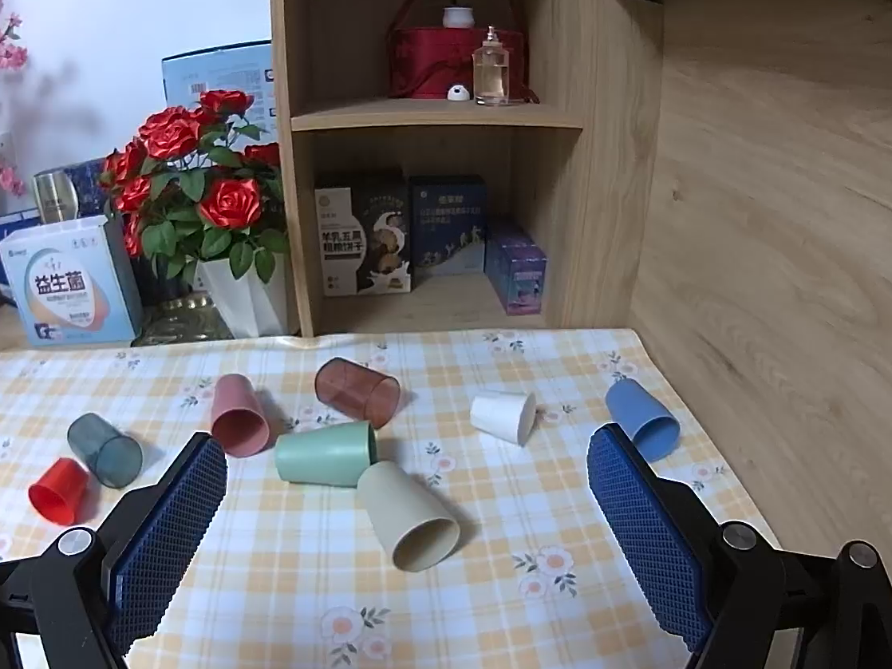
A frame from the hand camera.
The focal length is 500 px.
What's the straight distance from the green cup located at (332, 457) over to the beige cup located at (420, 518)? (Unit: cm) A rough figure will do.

I get 13cm.

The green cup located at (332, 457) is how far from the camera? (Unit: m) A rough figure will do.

Somewhere near 0.51m.

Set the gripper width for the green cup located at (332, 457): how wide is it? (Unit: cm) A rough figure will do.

I'd estimate 6cm.

